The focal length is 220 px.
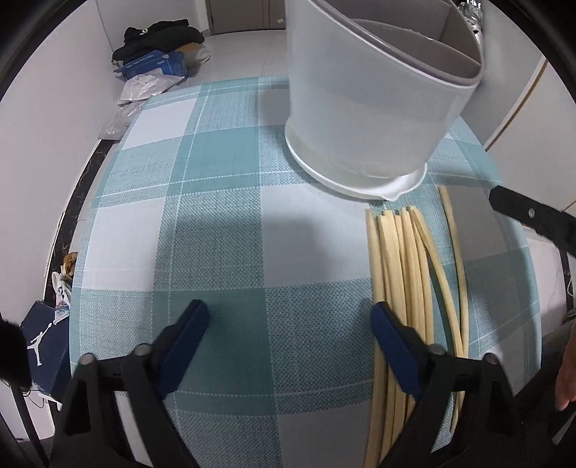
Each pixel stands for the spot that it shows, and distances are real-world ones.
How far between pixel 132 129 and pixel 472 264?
1.168ft

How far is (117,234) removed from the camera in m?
0.132

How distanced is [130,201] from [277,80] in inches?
8.22

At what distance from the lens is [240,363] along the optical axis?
106mm

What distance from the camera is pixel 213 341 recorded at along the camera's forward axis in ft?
0.361

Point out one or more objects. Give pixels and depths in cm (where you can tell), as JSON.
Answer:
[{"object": "white utensil holder", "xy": [374, 101], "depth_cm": 7.5}, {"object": "blue shoe box", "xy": [43, 346]}, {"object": "checked teal tablecloth", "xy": [223, 216], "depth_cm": 14.0}]

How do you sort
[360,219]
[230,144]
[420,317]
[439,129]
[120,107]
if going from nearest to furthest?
[439,129], [420,317], [360,219], [230,144], [120,107]

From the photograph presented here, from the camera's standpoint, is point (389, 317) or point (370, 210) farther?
point (370, 210)

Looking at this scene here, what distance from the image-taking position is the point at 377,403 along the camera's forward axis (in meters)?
0.095

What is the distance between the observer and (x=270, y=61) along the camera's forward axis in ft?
3.375

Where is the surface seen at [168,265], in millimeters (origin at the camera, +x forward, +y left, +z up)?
(126, 75, -12)

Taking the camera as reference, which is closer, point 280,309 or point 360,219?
point 280,309

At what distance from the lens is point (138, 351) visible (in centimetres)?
6.4

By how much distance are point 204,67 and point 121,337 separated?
1.588 meters

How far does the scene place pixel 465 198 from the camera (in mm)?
153

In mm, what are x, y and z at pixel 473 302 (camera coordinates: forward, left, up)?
(118, -138, -42)

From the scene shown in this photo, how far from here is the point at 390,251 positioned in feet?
0.419

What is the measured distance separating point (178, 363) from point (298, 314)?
0.224ft
